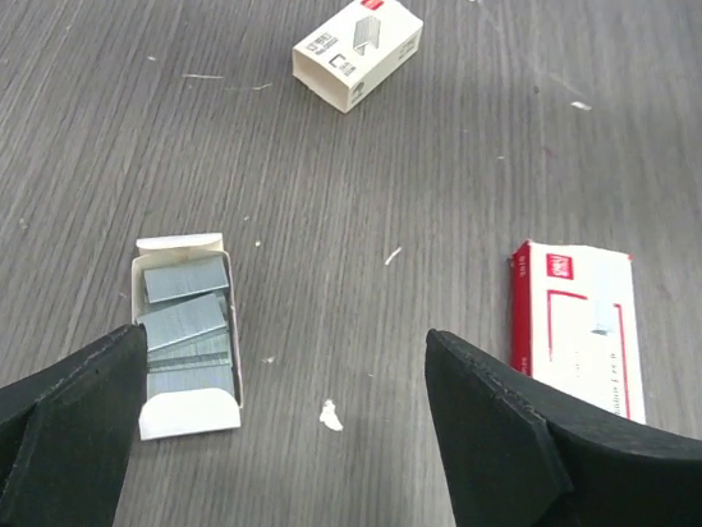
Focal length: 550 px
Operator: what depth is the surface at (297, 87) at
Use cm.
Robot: 24.1 cm.
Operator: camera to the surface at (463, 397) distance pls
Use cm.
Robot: 11.8 cm.
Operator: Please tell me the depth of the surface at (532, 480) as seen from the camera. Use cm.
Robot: 8.5 cm.
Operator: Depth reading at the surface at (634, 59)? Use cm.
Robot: 28.5 cm.
